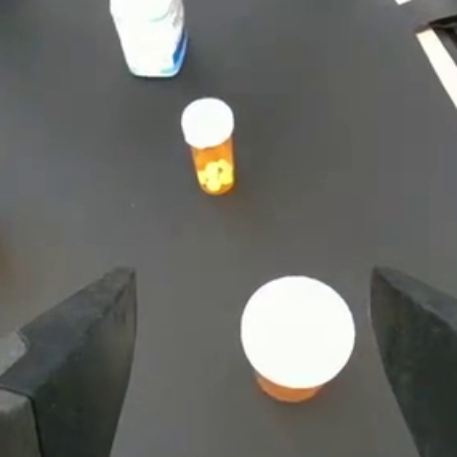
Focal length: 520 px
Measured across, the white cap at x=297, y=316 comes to 2 inches.
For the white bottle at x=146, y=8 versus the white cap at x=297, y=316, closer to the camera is the white cap.
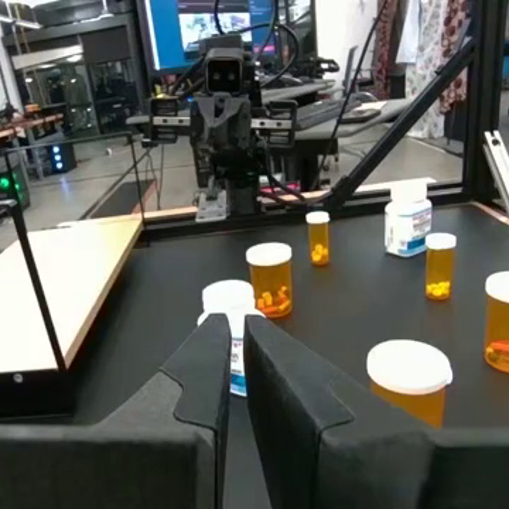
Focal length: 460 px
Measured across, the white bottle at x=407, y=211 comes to 2 inches.
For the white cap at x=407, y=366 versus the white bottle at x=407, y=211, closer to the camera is the white cap.
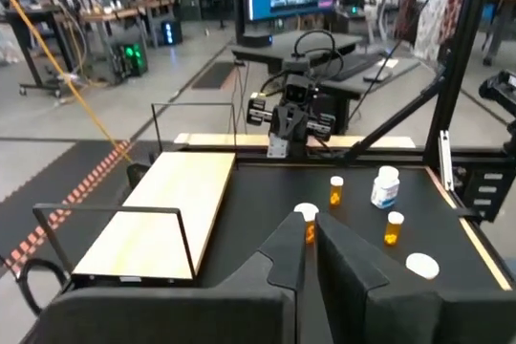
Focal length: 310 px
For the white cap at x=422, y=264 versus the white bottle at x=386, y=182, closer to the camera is the white cap.
